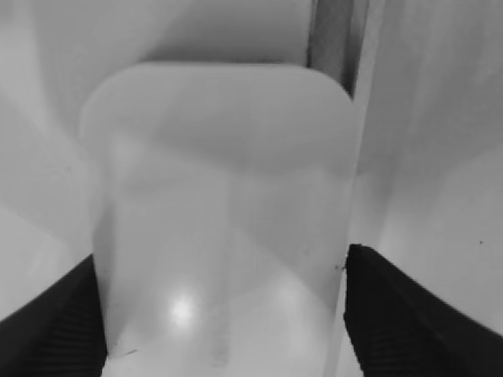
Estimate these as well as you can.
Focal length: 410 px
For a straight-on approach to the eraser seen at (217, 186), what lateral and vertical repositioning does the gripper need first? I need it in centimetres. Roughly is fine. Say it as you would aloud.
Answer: Zero centimetres to the left, then three centimetres up
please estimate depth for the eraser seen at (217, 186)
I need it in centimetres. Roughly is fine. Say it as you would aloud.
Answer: Ten centimetres
